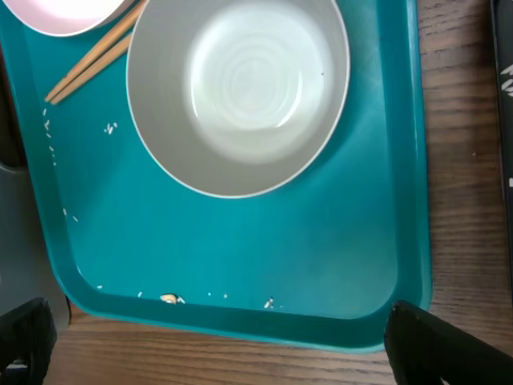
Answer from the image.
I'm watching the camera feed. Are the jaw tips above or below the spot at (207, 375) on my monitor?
above

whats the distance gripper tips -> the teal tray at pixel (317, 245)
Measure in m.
0.136 meters

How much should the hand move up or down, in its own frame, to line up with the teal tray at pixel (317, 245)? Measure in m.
down 0.049 meters

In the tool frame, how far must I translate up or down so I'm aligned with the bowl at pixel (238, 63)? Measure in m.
up 0.054 meters

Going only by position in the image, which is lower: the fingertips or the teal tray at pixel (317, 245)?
the fingertips

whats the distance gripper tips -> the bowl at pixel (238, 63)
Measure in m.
0.161 meters

